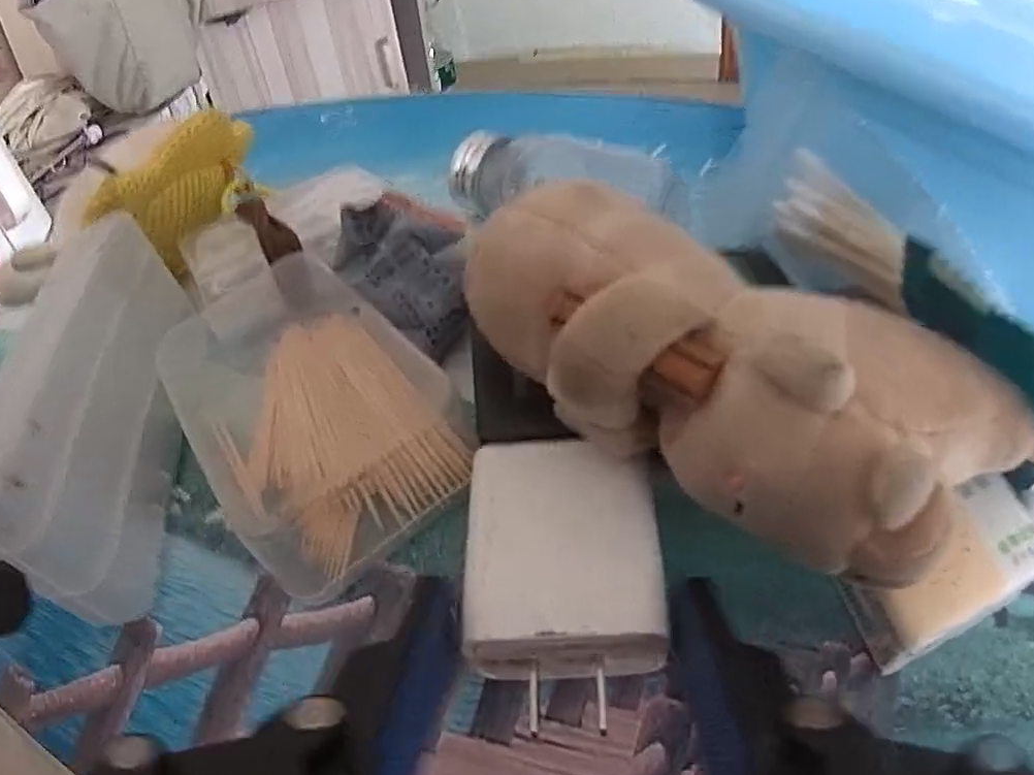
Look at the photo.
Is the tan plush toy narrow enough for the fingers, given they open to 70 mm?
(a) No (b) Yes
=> (b) Yes
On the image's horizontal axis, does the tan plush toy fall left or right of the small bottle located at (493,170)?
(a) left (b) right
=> (b) right
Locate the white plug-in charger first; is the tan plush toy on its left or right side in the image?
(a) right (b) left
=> (a) right
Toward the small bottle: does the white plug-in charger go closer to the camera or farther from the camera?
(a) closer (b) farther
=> (b) farther
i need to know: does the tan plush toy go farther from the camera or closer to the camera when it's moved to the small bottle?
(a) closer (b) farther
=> (b) farther
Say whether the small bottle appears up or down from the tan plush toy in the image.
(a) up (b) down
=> (a) up
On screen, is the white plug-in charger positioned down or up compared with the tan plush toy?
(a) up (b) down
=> (b) down
